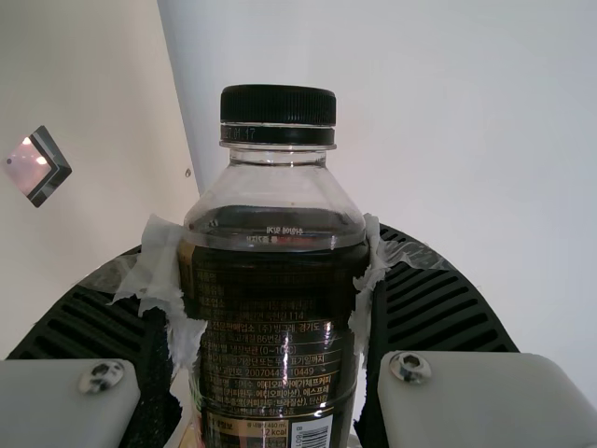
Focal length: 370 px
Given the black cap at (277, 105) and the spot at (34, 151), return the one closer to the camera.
black cap at (277, 105)

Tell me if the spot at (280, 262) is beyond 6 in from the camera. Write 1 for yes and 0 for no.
0

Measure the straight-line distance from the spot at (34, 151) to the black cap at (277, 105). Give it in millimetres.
324

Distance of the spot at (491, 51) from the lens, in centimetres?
38.8

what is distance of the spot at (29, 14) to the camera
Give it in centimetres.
27.6

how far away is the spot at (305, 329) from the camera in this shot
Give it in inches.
3.7

